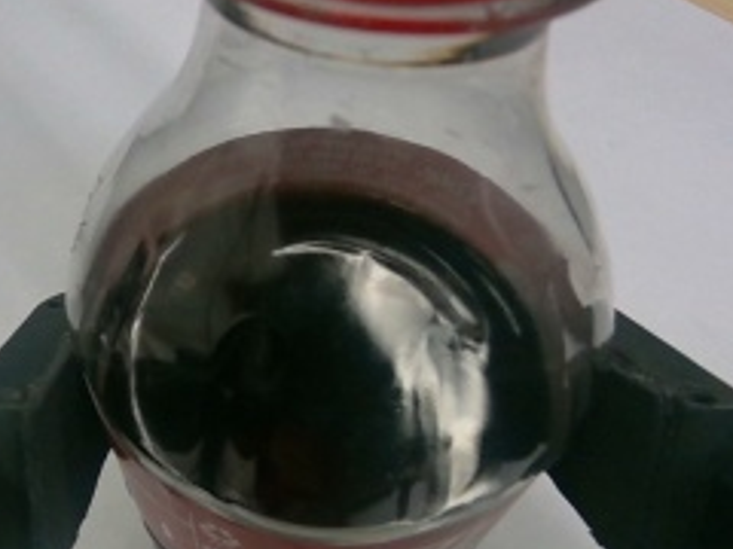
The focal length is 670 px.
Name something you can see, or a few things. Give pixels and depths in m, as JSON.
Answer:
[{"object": "bottle", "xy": [319, 382], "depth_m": 0.065}]

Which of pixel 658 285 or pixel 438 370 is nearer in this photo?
pixel 438 370

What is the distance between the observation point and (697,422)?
0.075 metres

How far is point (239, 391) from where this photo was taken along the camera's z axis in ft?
0.213

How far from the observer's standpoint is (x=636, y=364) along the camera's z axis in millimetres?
83

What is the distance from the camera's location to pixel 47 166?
0.262 m

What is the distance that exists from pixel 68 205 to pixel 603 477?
0.227 m

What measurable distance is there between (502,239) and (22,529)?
2.31 inches

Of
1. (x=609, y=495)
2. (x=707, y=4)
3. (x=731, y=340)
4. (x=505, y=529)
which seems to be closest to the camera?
(x=609, y=495)

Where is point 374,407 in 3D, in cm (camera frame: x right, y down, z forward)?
(0.1, 1.3, 6.6)

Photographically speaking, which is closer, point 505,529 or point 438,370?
point 438,370

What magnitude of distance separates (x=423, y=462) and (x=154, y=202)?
38mm

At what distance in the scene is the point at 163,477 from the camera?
0.068m

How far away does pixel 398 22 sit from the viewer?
0.051 meters

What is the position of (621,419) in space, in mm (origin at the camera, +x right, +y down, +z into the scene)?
(29, 17, 83)

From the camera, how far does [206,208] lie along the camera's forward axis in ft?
0.215

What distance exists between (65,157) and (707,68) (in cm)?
33.0

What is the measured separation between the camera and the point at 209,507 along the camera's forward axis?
2.61 inches
